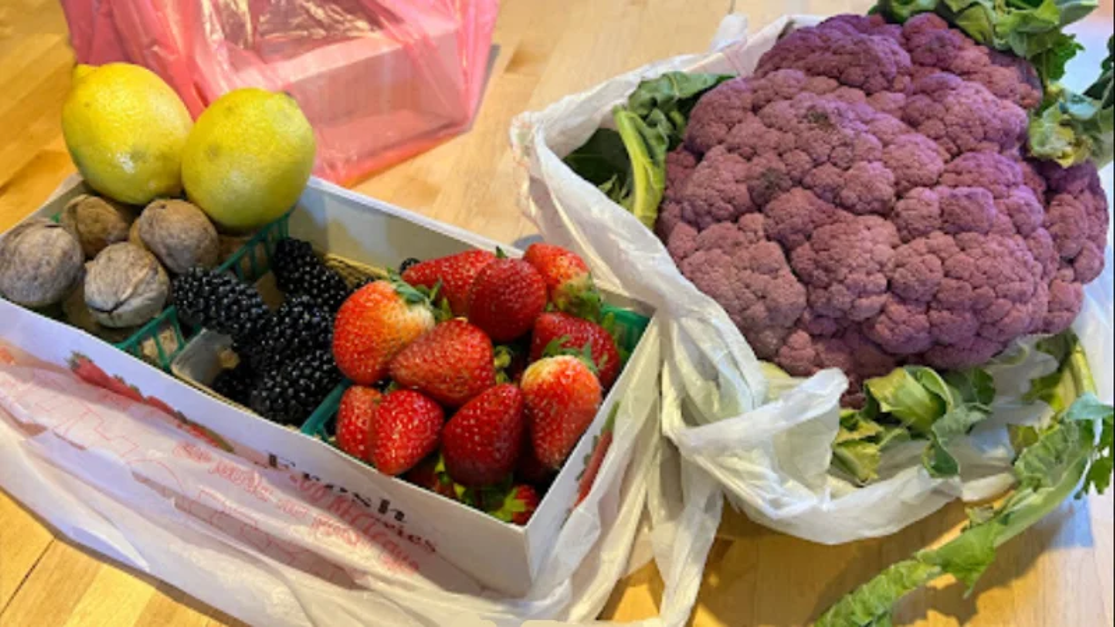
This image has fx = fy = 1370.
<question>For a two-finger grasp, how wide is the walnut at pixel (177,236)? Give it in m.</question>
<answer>about 0.037 m</answer>
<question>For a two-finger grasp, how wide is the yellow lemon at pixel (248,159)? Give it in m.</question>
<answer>about 0.060 m</answer>
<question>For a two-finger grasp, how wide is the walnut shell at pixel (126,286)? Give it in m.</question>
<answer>about 0.034 m</answer>
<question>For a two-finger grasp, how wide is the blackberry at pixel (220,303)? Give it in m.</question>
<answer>about 0.023 m</answer>
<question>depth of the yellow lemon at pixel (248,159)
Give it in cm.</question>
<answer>about 56.5 cm</answer>
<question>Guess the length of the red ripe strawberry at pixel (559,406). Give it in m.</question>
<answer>about 0.041 m</answer>
